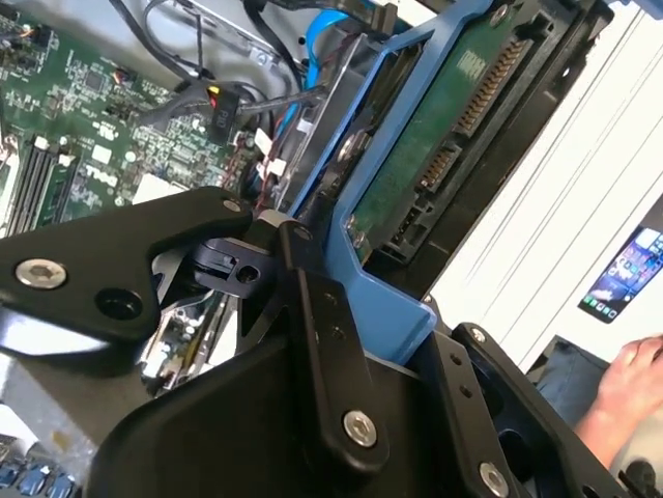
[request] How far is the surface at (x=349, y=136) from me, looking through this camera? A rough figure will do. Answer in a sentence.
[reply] I'd estimate 178 mm.
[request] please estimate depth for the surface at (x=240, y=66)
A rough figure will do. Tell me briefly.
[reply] Close to 355 mm.
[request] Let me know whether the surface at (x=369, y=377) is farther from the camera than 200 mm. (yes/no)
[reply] no
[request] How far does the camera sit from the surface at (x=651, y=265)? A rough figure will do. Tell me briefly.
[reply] 615 mm or so.
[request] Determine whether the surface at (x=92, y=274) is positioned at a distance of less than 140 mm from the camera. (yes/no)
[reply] yes
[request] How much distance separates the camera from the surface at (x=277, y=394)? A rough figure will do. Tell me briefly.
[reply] Depth: 73 mm.
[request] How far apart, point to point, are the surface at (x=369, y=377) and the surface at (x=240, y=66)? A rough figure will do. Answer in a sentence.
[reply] My estimate is 341 mm.
